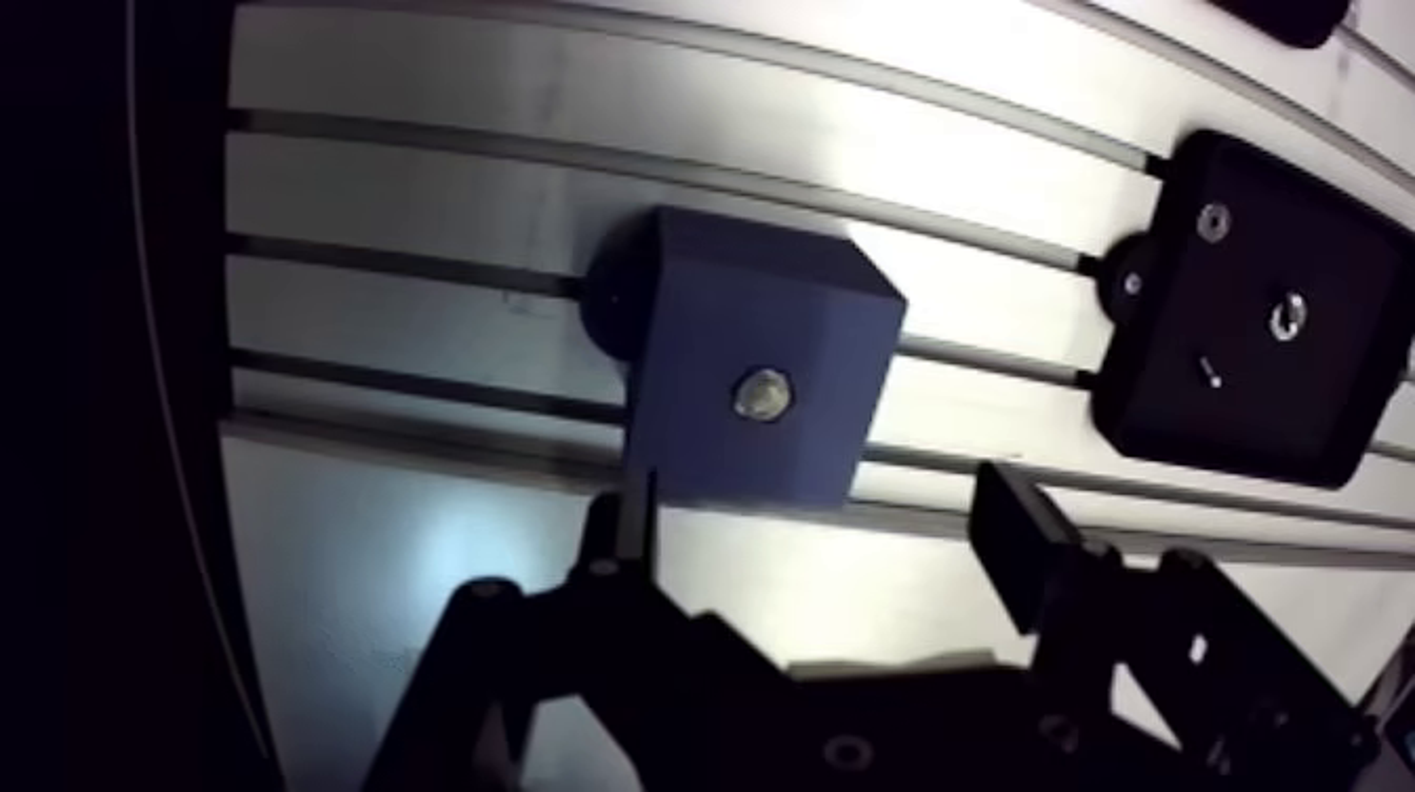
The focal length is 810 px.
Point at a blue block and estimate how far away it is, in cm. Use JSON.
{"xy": [773, 300], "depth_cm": 23.1}
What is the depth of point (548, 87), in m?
0.27
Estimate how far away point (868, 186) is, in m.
0.29
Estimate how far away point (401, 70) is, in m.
0.26
